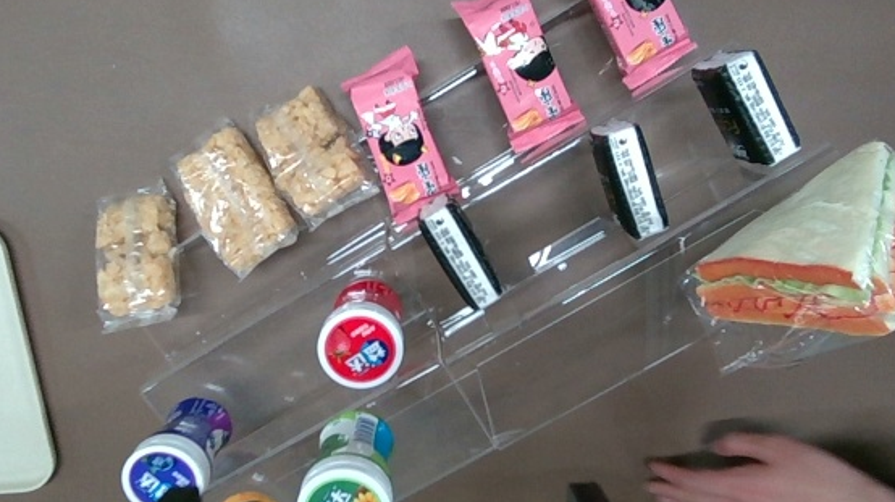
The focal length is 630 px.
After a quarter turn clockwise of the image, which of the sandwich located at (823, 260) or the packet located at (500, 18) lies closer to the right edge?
the packet
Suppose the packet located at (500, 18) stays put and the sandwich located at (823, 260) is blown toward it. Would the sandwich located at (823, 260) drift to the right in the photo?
no
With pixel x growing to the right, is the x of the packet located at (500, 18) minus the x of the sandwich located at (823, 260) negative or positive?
negative
